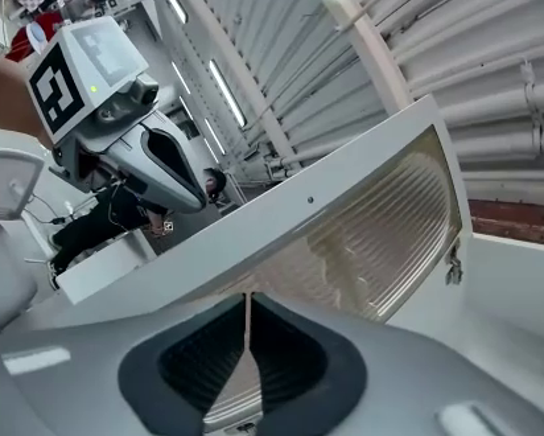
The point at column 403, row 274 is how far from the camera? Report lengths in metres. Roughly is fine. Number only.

0.3

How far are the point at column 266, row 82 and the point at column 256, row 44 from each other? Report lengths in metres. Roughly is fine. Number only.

0.5

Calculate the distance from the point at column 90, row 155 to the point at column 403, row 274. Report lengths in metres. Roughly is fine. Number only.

0.4

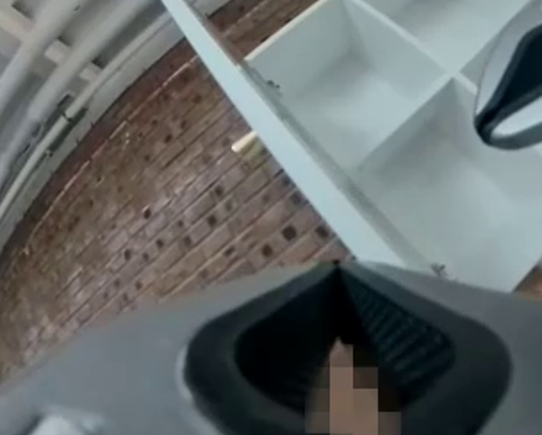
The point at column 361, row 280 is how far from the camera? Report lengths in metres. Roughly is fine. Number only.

0.1

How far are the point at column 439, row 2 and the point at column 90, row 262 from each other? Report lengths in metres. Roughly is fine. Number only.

1.6

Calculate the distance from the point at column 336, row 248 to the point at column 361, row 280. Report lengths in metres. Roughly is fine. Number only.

0.6

